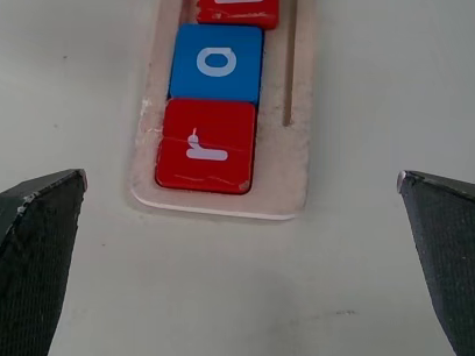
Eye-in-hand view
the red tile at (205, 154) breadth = 1 inch.
